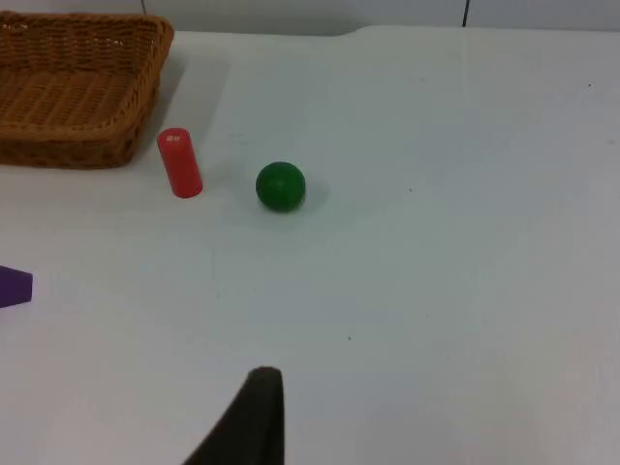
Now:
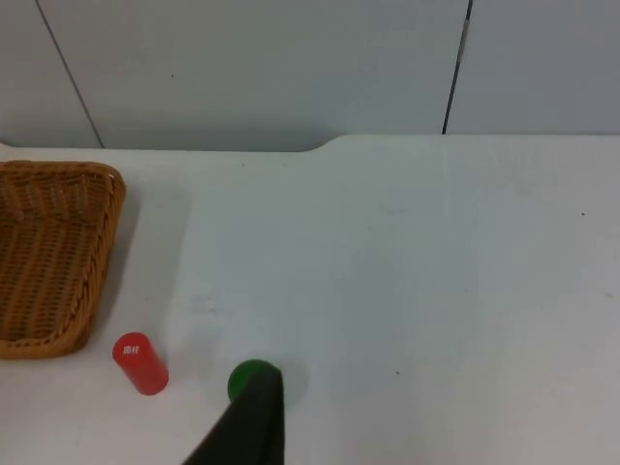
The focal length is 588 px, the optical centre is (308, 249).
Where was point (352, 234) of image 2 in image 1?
[374, 95]
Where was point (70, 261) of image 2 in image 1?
[119, 101]
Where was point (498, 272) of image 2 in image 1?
[508, 125]
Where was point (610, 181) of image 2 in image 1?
[616, 65]
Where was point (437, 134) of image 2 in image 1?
[457, 27]
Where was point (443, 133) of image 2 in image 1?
[462, 26]
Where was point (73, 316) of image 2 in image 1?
[123, 112]
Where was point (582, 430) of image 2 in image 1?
[578, 234]
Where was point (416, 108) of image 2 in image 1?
out of view
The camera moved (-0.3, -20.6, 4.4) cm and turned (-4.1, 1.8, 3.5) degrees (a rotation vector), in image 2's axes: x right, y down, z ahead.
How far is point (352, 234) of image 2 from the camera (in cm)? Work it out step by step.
In image 1: (374, 95)
Lens distortion: small
Corrected for the turn = (374, 95) rotated by (4.1, -1.8, -3.5) degrees = (346, 46)
Shift in y = 46 − 234 = -188 px
Pixels from centre = 46 − 249 = -203 px
Depth = (focal length × move down − pixels from centre × move ahead) ÷ shift = (588 × (-20.6) − (-203) × 4.4) ÷ (-188) = (-12112.8 − (-893.2)) ÷ (-188) = -11219.6 ÷ (-188) = 59.7 cm
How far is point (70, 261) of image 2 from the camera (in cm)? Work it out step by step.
In image 1: (119, 101)
Lens distortion: small
Corrected for the turn = (119, 101) rotated by (4.1, -1.8, -3.5) degrees = (84, 66)
Shift in y = 66 − 261 = -195 px
Pixels from centre = 66 − 249 = -183 px
Depth = (focal length × move down − pixels from centre × move ahead) ÷ shift = (588 × (-20.6) − (-183) × 4.4) ÷ (-195) = (-12112.8 − (-805.2)) ÷ (-195) = -11307.6 ÷ (-195) = 58.0 cm
